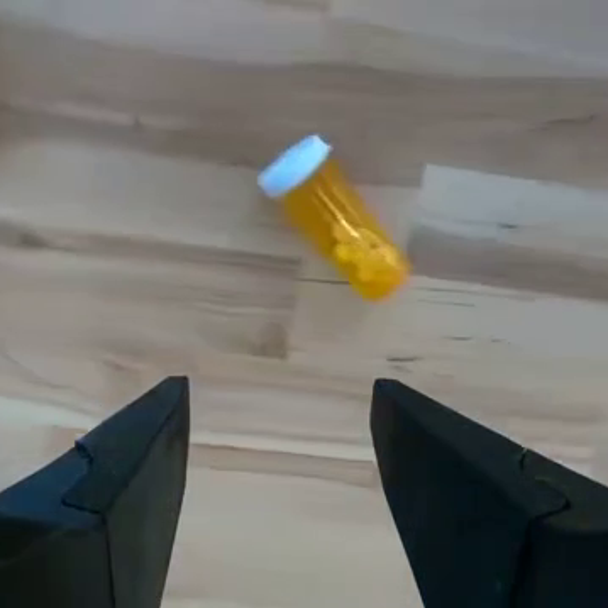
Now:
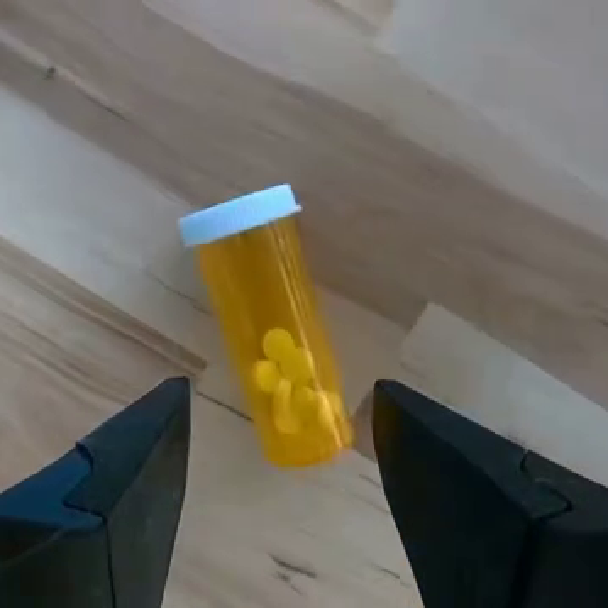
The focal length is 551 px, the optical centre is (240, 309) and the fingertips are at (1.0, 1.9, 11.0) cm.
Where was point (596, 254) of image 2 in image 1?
[523, 89]
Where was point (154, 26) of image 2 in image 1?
[188, 65]
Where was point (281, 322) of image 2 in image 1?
[341, 218]
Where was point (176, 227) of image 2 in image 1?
[257, 186]
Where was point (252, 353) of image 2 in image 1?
[329, 243]
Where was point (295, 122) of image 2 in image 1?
[300, 88]
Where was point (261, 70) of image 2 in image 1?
[266, 64]
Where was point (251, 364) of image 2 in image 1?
[331, 249]
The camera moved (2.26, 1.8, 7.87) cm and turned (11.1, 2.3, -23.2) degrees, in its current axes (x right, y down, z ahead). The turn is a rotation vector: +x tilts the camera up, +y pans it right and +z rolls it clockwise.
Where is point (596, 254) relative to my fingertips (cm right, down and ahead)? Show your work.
Match in image 1: (523, 89)
Lens distortion: small
With the camera's turn undone = (523, 89) rotated by (-11.1, -2.3, 23.2) degrees = (526, 321)
Shift in x = 526 − 596 = -70 px
Pixels from centre = 526 − 240 = 286 px
Depth = (focal length × move right − pixels from centre × move ahead) / shift = (551 × 2.26 − 286 × 7.87) / (-70) = (1245.26 − 2250.82) / (-70) = -1005.56 / (-70) = 14.4 cm
Right of the camera ≈ 9.5 cm
Down from the camera ≈ -1.4 cm
From the fingertips = (right, down, depth) − fingertips = (9.5, -1.4, 14.4) − (1.0, 1.9, 11.0) = (8.5, -3.3, 3.4) cm
Would the fingertips close on that exact spot? no
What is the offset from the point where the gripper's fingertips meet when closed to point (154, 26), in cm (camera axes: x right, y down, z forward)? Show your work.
Match in image 1: (188, 65)
Lens distortion: small
With the camera's turn undone = (188, 65) rotated by (-11.1, -2.3, 23.2) degrees = (244, 176)
Shift in y = 176 − 26 = 150 px
Pixels from centre = 176 − 309 = -133 px
Depth = (focal length × move down − pixels from centre × move ahead) / shift = (551 × 1.8 − (-133) × 7.87) / 150 = (991.8 − (-1046.71)) / 150 = 2038.51 / 150 = 13.6 cm
Right of the camera = (x − centre x) × depth / focal length = (154 − 240) × 13.6 / 551 = -2.1 cm
Down from the camera = (y − centre y) × depth / focal length = (26 − 309) × 13.6 / 551 = -7.0 cm
From the fingertips = (right, down, depth) − fingertips = (-2.1, -7.0, 13.6) − (1.0, 1.9, 11.0) = (-3.1, -8.9, 2.6) cm
Would the fingertips close on that exact spot? no
